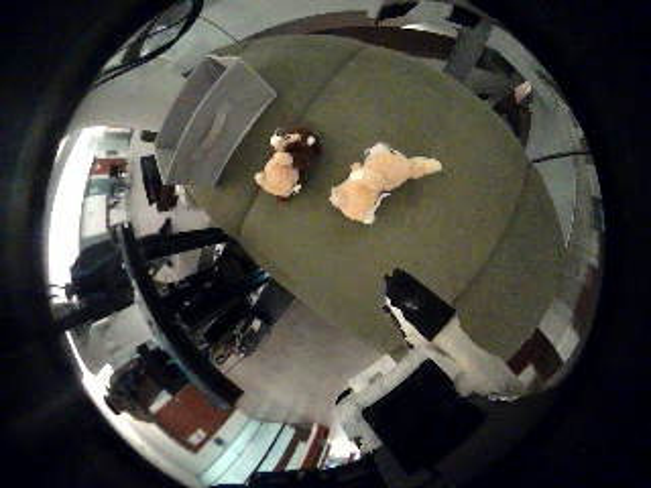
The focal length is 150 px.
Is it the point at 379,157 or the point at 289,228 that's farther from the camera? point at 289,228
Work out whether the point at 361,226 or the point at 206,232 is the more distant one. point at 206,232
Estimate the camera's range to the point at 348,306. Answer in inches. Number only. 13.8
Checking: how far is the point at 243,159 from my camera right now? Answer in inches. Number only. 14.4
Is the point at 395,200 less than 5 inches from the camera? Answer yes or no. No.
What distance separates the point at 361,226 from the point at 206,232? Answer in inches. Number only. 20.0
In three-dimensional space, how far apart are the point at 395,200 and the point at 243,159? Answer in inches. Number only. 15.7
